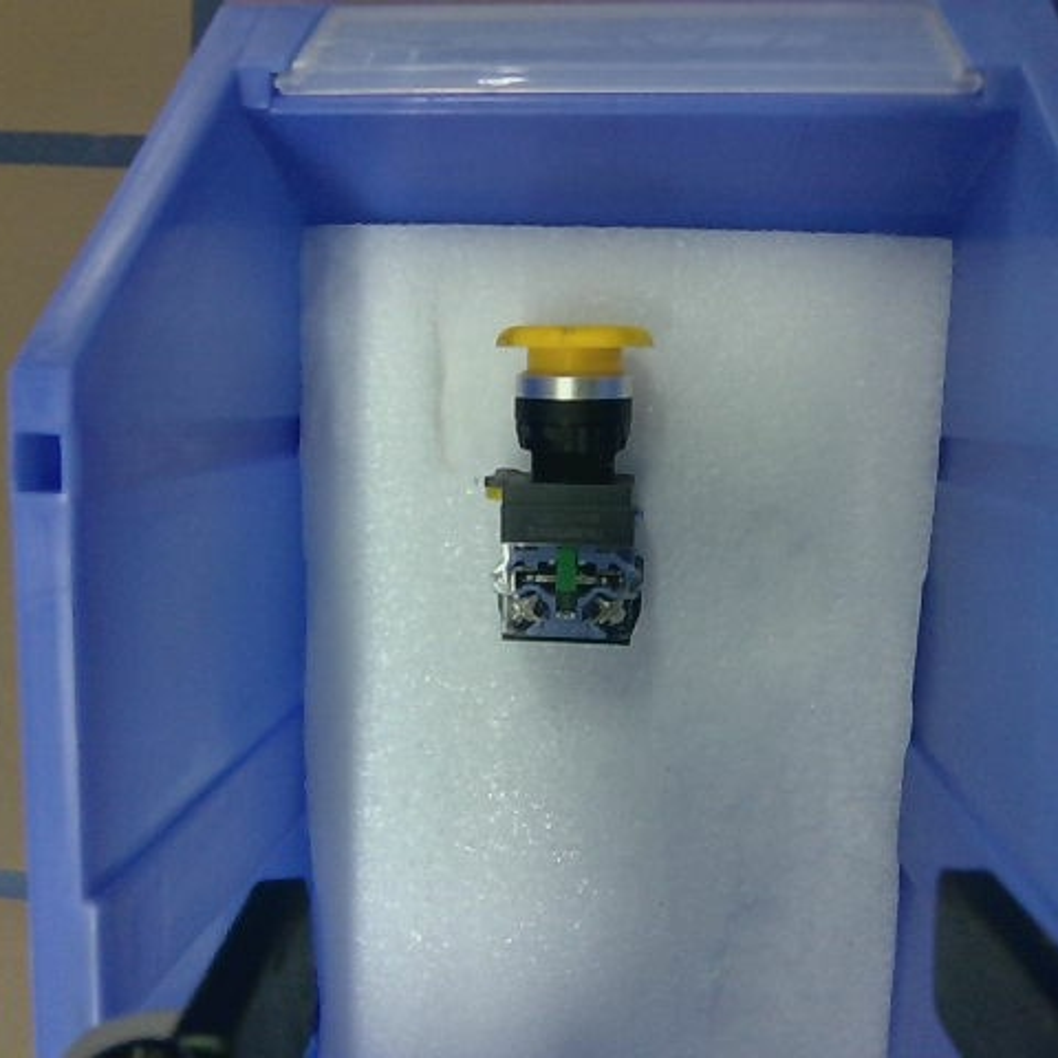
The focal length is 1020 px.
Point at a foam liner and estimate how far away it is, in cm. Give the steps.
Pixel: (589, 849)
Edge pixels: (309, 642), (913, 642)
Span in pixels = 913 - 309 = 604 px
Physical span ≈ 16.6 cm
Distance from the camera = focal length · physical span / span in pixels = 1020 · 16.6 / 604 = 28.0 cm
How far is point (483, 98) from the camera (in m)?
0.234
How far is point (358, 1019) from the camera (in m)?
0.300
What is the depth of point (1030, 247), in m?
0.213
